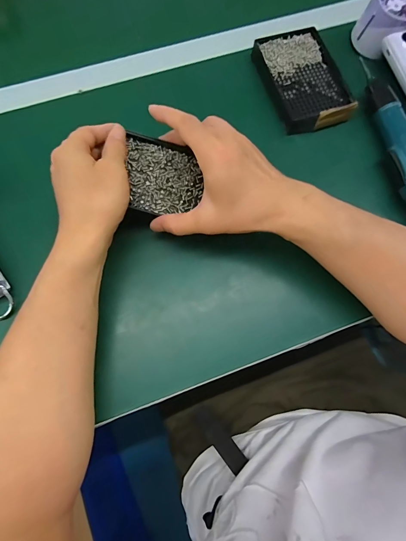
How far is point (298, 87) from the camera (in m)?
0.38
